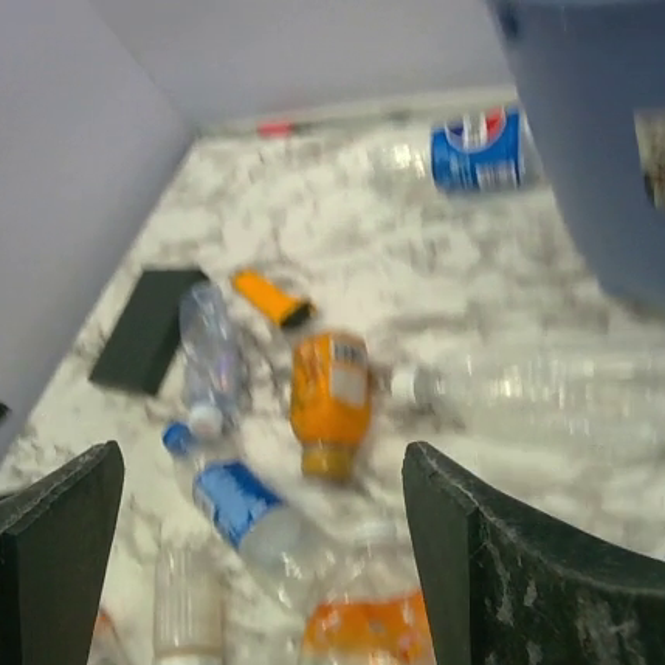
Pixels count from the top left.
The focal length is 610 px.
Seen from the wrist camera, is moving the blue bin at (x=648, y=93) toward the orange bottle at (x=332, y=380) a move to the right or to the left?
[A] left
[B] right
A
Tell me whether the blue bin at (x=648, y=93) needs to go down or up in the image to reach the orange bottle.
[A] up
[B] down
B
When the orange bottle is the comparison point, does the blue bin at (x=648, y=93) sit closer to the camera or farther from it?
[A] farther
[B] closer
B
Check this for me: is the orange bottle narrower than 0.1m?
[A] Yes
[B] No
A
